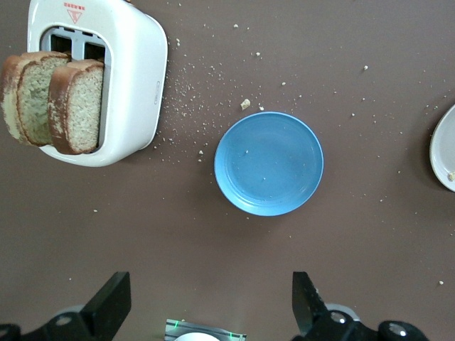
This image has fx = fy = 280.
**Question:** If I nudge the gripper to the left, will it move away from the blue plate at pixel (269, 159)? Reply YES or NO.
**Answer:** YES

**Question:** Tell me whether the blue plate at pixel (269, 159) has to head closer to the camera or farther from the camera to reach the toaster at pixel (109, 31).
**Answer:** closer

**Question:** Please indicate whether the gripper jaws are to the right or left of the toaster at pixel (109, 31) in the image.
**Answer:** right

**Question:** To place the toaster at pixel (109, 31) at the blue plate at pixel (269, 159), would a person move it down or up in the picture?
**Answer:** down

